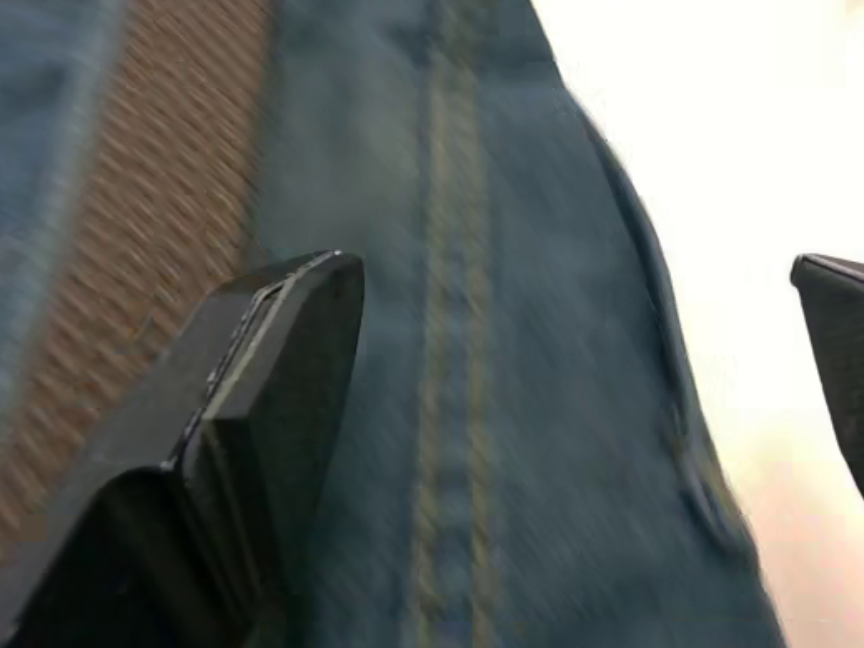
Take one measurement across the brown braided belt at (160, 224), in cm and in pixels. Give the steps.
True size ~ 3.2 cm
Endpoints: (81, 202), (244, 248)
Size in pixels = sqrt((244 - 81)**2 + (248 - 202)**2) = 169 px
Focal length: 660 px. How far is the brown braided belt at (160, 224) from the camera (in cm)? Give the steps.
Depth = focal length * true size / size in pixels = 660 * 3.2 / 169 = 12.5 cm
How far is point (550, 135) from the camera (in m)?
0.156
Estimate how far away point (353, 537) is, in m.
0.105
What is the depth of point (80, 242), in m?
0.120
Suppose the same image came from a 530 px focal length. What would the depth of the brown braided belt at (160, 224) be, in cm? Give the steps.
Depth = focal length * true size / size in pixels = 530 * 3.2 / 169 = 10.0 cm
